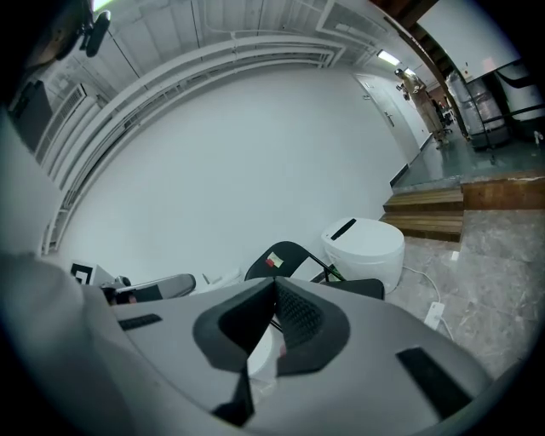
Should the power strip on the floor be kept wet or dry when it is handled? Dry
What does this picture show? It shows a wide-angle view past a gripper into a white-walled room with a black chair, a rounded white fixture and wooden steps.
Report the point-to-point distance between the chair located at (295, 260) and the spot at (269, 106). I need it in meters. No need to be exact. 1.57
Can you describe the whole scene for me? A gripper with dark fingertips is in the foreground of a room with a plain white wall and pipes running along the top. Beyond it are a black chair and a rounded white fixture with a dark strip on its lid, standing on a grey tiled floor. On the right, wooden steps lead up to a raised area with more furniture and equipment.
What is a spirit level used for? Checking that a surface is level
